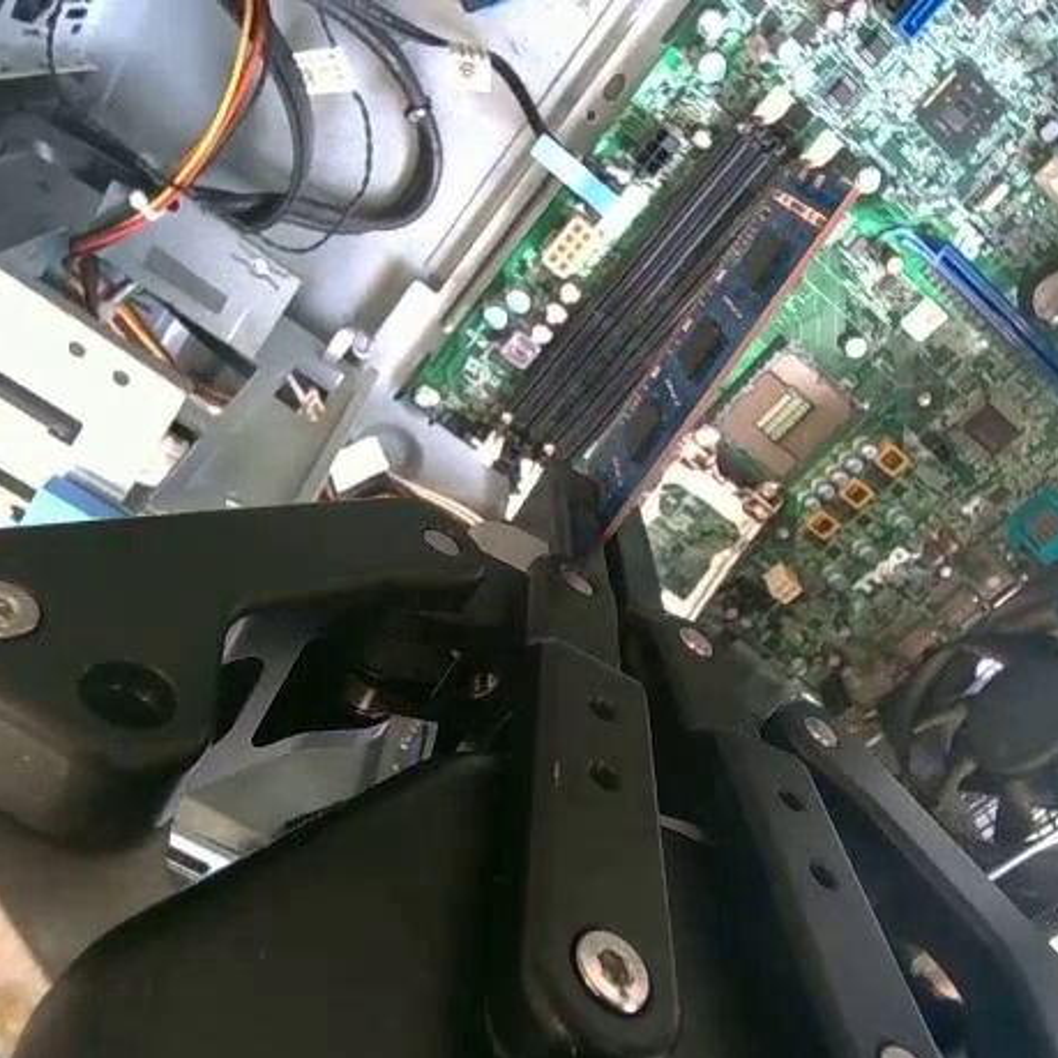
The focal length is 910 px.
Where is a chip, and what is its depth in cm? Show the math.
Pixel: (960, 109)
Edge pixels: (938, 88), (985, 135)
Size in the image = √((985 − 938)² + (135 − 88)²) = 66 px
Real size ≈ 2.2 cm
Depth = focal length × real size ÷ size in the image = 910 × 2.2 ÷ 66 = 30.3 cm
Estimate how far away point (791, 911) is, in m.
0.074
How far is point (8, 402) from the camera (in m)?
0.198
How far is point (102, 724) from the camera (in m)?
0.065
